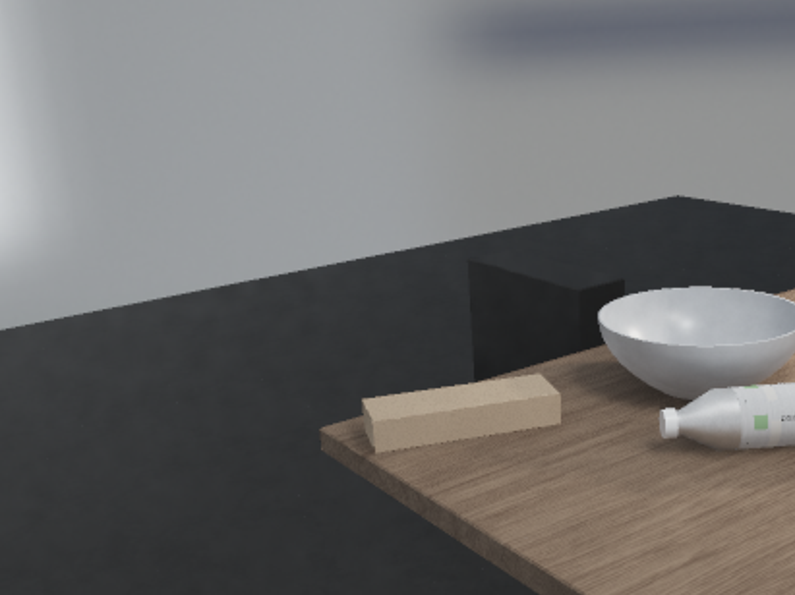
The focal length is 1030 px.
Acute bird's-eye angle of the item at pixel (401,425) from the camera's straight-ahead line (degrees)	80 deg
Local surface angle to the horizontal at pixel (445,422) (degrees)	89 deg
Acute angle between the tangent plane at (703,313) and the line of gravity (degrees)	29 deg
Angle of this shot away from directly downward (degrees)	75 deg
